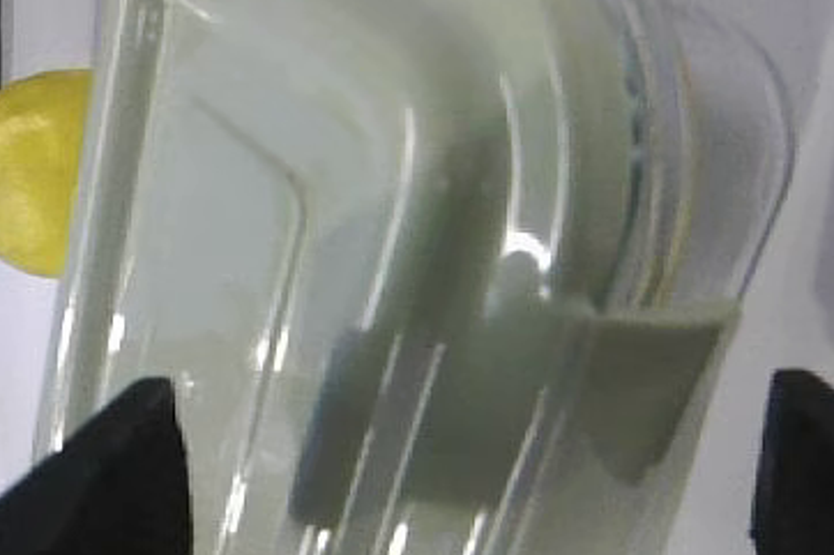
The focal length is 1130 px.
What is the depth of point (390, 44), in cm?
11.4
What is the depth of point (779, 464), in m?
0.111
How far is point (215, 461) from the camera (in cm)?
14.5
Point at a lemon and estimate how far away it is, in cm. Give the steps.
Position in the image: (21, 141)
Endpoints: (6, 261), (30, 79)
Span in the image = √((30 - 6)² + (261 - 79)²) = 184 px
Real span ≈ 4.1 cm
Depth = focal length × real span / span in the image = 1130 × 4.1 / 184 = 25.2 cm
